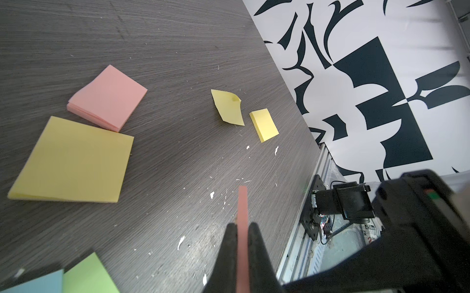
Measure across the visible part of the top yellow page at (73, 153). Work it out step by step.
True span ≈ 7.4 cm
Edges: (62, 200), (81, 124)
Span in the image = √((81 - 62)² + (200 - 124)²) = 78 px
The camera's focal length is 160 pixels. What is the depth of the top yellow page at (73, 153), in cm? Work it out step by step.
Depth = focal length × true span / span in the image = 160 × 7.4 / 78 = 15.2 cm
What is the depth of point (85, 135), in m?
0.176
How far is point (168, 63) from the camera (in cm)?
29.2
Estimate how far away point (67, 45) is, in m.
0.198
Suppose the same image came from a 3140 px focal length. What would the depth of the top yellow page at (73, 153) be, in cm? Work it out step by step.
Depth = focal length × true span / span in the image = 3140 × 7.4 / 78 = 297.9 cm
